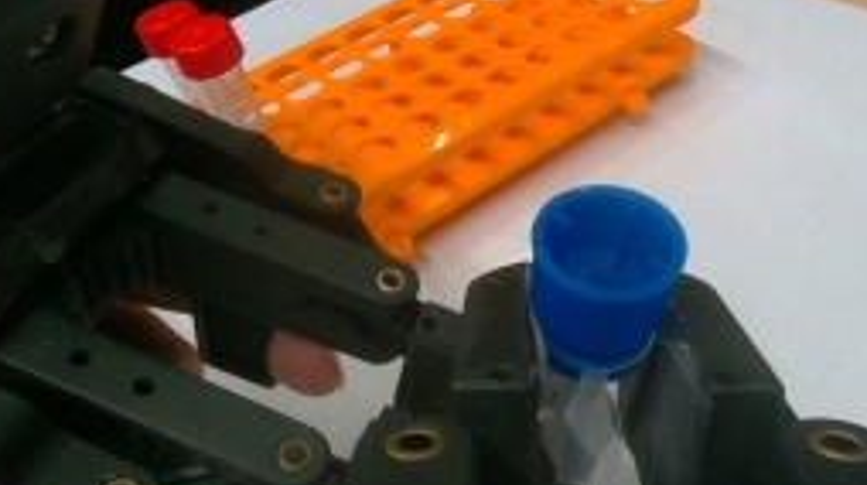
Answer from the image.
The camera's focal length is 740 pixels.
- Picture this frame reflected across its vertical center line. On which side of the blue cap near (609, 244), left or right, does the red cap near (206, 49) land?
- right
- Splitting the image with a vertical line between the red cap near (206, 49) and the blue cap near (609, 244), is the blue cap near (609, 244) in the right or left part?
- right
